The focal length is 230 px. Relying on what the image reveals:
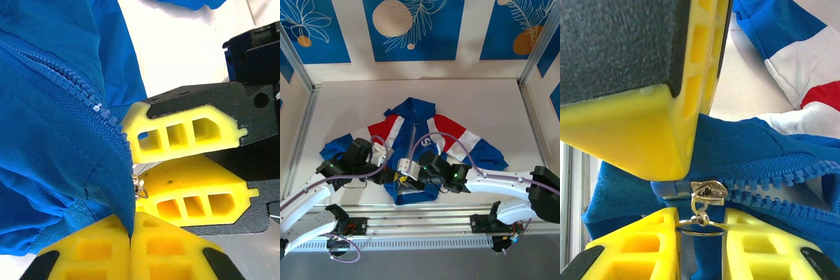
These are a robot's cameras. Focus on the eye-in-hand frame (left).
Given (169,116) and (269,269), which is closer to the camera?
(169,116)

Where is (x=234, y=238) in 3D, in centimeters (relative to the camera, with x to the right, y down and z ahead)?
(17.6, 18.4, 43.3)

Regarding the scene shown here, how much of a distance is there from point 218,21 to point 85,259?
0.516 meters

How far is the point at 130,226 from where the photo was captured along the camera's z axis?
0.075 metres

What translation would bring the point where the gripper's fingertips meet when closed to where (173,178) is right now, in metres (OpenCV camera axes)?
(0.020, -0.016, 0.019)

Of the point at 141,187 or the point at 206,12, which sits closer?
the point at 141,187

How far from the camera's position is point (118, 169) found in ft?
0.284

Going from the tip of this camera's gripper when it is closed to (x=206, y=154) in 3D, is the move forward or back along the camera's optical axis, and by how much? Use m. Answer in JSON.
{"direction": "forward", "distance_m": 0.042}

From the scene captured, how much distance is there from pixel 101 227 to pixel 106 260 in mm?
18

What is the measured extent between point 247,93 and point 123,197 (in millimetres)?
64

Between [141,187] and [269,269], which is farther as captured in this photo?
[269,269]

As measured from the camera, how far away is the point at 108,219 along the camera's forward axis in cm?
8.3

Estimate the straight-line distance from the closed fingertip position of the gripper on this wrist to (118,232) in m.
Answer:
0.020

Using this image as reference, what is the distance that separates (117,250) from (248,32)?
0.369 ft

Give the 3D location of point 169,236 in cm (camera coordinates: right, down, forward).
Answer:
(0.9, 3.0, 7.3)

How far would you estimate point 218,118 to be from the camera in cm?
9.2

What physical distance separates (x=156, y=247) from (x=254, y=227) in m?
0.057

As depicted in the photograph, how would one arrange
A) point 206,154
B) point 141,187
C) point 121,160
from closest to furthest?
point 121,160 → point 141,187 → point 206,154

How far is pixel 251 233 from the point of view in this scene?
106mm

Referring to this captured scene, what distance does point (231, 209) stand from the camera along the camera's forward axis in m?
0.103

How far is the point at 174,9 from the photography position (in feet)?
1.237

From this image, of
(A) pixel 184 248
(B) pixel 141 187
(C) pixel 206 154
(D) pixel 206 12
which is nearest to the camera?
(A) pixel 184 248

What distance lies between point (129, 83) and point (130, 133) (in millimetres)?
167

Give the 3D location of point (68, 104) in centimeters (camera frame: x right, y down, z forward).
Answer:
(-2.9, -1.4, 9.1)

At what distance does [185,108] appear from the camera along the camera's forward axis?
0.305 ft

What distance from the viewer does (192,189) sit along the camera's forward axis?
0.103 metres

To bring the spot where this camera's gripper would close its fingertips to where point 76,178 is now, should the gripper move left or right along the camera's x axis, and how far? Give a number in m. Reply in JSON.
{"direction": "left", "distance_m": 0.022}
